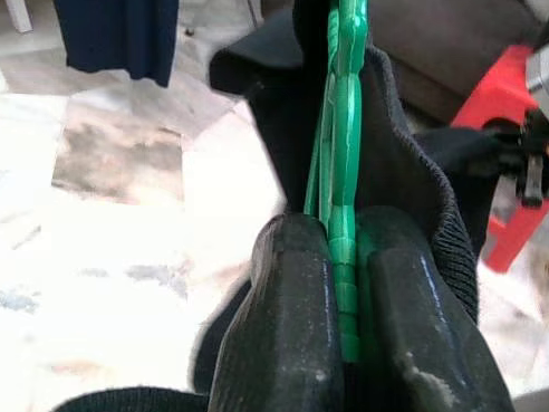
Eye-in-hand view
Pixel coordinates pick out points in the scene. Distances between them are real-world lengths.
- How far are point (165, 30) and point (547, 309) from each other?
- Somewhere around 1201 mm.
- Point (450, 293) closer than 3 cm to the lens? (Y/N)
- N
